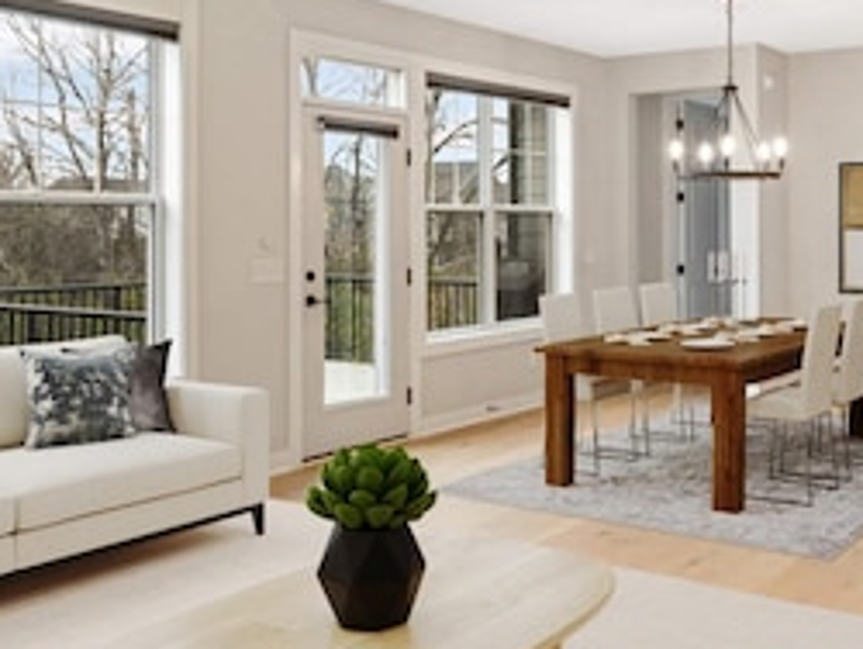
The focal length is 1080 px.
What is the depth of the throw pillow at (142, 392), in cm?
441.4
